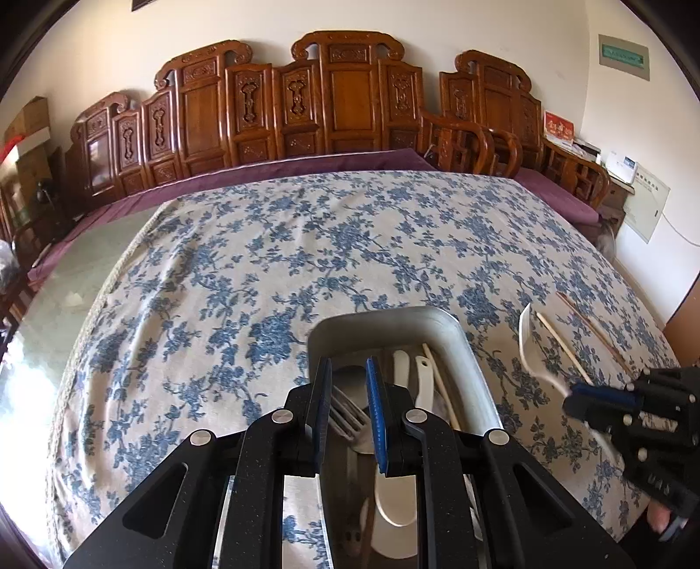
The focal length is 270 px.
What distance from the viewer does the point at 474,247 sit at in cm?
37.5

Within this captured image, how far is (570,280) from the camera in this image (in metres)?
0.332

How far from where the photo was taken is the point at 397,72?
92.5cm

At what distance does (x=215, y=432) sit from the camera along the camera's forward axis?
0.190m

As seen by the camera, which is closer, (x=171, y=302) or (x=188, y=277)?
(x=171, y=302)

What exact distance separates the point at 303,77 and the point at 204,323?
1.206 meters

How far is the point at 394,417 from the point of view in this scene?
0.270ft

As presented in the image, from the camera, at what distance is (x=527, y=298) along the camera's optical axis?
303 millimetres

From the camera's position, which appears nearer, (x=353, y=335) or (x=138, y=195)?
(x=353, y=335)

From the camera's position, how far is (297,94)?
0.948 meters

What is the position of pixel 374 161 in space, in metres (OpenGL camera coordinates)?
(0.101, 0.560, -1.002)

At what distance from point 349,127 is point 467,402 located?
4.040ft

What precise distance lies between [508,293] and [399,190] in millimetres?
323

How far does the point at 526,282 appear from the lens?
325 millimetres

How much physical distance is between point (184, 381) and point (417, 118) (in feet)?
4.448

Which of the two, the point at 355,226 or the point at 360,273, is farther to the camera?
the point at 355,226

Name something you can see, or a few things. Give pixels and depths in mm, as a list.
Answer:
- grey metal tray (475,372): 178 mm
- blue floral tablecloth (271,263): 350 mm
- metal fork (346,416): 190 mm

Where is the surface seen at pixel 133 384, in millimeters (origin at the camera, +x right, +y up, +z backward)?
(-235, -94, -211)
